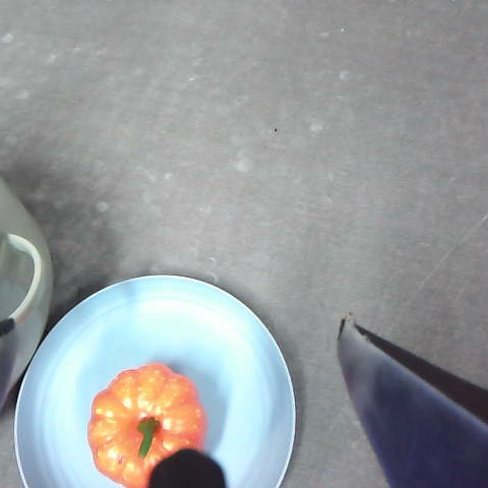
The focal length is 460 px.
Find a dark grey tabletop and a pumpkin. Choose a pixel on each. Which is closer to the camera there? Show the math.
Dark grey tabletop: pixel (253, 122), depth ≈ 48.1 cm
Pumpkin: pixel (146, 421), depth ≈ 28.7 cm
Comparison: 28.7 < 48.1
Closer to the camera: pumpkin
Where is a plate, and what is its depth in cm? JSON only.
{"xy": [223, 334], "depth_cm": 36.5}
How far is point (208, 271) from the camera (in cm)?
40.1
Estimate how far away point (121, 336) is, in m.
0.376
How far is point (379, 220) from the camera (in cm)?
41.0
